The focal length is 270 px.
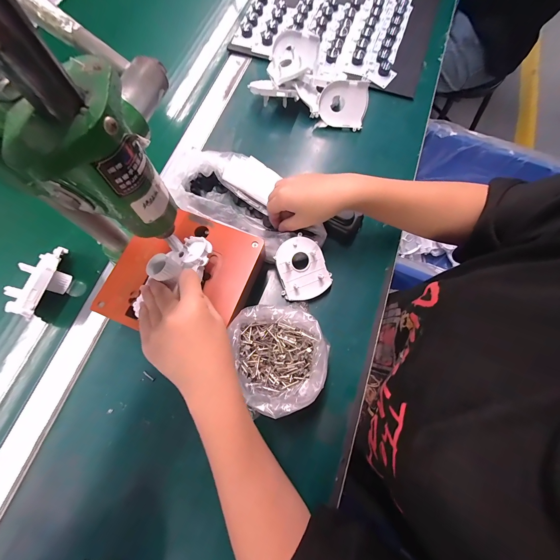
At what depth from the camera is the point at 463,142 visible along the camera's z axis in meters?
0.654

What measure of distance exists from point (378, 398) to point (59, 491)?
0.368 meters

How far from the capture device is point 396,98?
1.598 feet

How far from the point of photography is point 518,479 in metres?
0.168

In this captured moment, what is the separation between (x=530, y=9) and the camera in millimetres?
680

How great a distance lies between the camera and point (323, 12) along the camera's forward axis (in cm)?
52.6

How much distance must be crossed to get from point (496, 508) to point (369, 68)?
24.68 inches

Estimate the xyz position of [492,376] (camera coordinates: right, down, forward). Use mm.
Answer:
(154, 70, 196)

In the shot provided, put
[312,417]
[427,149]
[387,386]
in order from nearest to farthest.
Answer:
[387,386] < [312,417] < [427,149]

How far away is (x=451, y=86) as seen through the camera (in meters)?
0.820

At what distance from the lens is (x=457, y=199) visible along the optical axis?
32.6 cm

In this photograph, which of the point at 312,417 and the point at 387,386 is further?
the point at 312,417

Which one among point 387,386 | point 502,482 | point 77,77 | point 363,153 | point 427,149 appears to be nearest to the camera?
point 77,77

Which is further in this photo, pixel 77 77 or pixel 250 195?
pixel 250 195

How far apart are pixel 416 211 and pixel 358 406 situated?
0.254 m

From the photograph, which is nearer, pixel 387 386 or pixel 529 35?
pixel 387 386

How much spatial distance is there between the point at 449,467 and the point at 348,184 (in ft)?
0.919

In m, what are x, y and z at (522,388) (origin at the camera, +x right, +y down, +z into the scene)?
(0.165, 0.074, 0.184)

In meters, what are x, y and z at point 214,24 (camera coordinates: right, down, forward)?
(-0.134, -0.518, 0.549)

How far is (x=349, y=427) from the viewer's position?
33.0cm

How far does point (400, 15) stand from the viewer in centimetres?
53.4

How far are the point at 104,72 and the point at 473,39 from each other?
1.018 metres

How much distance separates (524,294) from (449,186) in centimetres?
18.6
